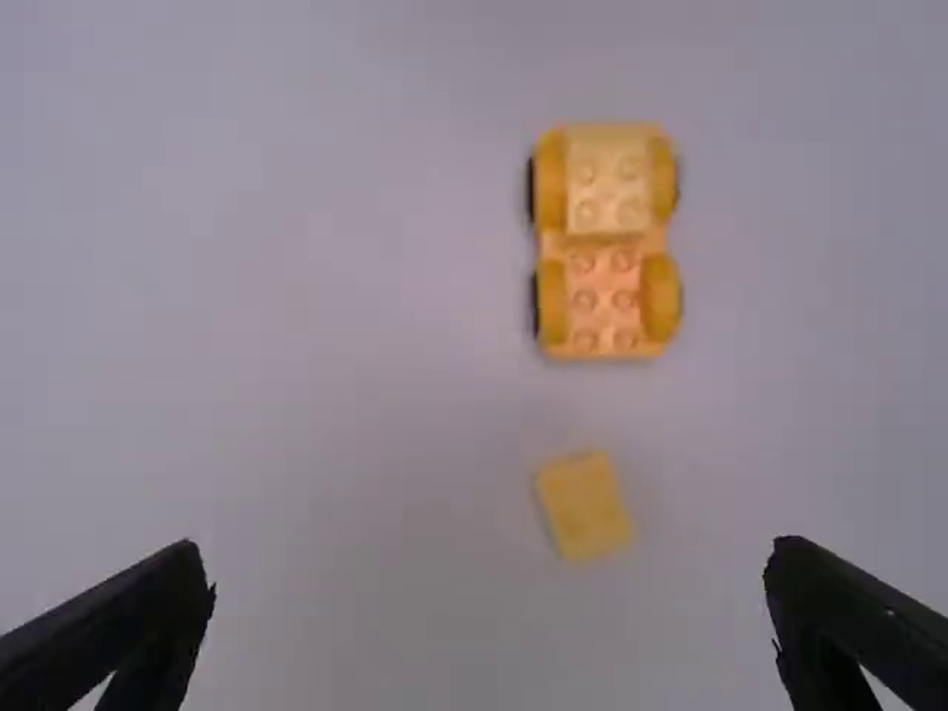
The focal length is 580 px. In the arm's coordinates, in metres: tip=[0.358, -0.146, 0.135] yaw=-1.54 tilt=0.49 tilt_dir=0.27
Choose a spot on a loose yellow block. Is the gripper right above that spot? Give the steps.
Loose yellow block: pixel (585, 507)
Spot straight below the gripper: (535, 442)
Error right in the picture: about 0.022 m
Error up in the picture: about -0.025 m
Picture right, in the arm's axes = (cos(yaw), sin(yaw)) = (cos(-1.54), sin(-1.54)) = (0.031, -1.000)
Picture up, in the arm's axes = (-sin(yaw), cos(yaw)) = (1.000, 0.031)
Move = error right * picture right + error up * picture up = 0.022 * (0.031, -1.000) + (-0.025) * (1.000, 0.031) = (-0.024, -0.023) m
New position = tip + move = (0.358, -0.146) + (-0.024, -0.023) = (0.334, -0.169) m
Distance to move = sqrt((-0.024)^2 + (-0.023)^2) = 0.033 m
Lined up (within 0.02 m)? 0.033 >= 0.02, so no
